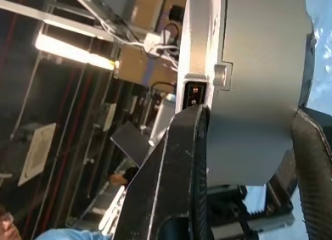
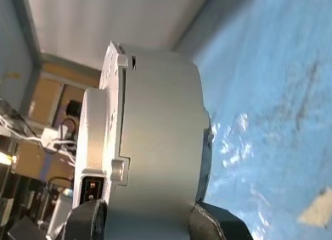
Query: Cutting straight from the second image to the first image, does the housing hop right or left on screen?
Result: right
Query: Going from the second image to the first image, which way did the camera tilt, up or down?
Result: down
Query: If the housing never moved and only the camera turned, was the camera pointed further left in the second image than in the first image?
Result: no
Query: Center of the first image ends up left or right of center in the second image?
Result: left
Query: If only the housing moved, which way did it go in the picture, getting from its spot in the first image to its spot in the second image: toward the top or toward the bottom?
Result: toward the bottom
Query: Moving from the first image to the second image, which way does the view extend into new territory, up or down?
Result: up
